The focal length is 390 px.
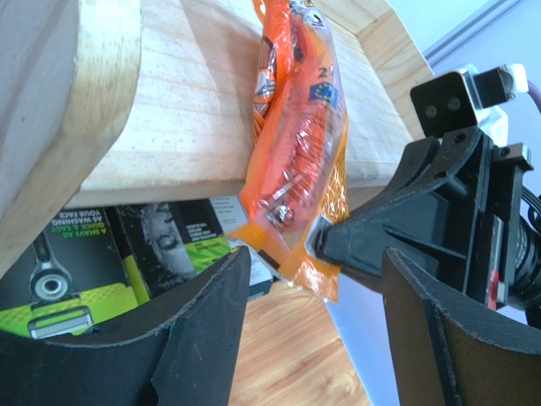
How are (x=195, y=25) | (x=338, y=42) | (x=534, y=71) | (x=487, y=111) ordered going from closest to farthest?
(x=195, y=25) < (x=487, y=111) < (x=338, y=42) < (x=534, y=71)

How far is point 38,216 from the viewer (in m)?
0.12

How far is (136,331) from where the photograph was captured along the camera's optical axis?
73 millimetres

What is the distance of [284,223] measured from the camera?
0.15 metres

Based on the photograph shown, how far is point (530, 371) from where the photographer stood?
0.141 ft

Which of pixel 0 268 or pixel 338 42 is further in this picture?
pixel 338 42

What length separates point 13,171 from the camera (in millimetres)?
106

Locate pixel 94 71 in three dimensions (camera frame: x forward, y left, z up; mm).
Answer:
(87, 37, 28)

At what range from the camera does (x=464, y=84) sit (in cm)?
23.1

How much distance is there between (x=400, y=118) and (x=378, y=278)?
29.0 centimetres

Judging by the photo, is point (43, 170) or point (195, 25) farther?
point (195, 25)

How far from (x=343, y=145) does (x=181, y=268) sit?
0.20 meters

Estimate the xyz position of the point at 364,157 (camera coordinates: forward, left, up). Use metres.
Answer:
(0.285, -0.072, 0.034)

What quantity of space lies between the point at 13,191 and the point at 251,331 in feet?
2.06

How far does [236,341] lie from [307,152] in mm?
78

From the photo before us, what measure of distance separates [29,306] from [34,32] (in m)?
0.20

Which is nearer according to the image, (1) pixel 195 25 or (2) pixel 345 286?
(1) pixel 195 25

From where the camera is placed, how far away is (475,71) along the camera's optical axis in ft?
0.77

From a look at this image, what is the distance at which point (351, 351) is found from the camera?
33.73 inches

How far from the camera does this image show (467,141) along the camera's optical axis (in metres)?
0.20

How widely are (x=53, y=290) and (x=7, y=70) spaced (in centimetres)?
18.7

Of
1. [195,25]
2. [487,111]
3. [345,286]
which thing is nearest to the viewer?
[195,25]

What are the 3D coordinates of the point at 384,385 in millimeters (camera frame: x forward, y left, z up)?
(820, -254, -405)
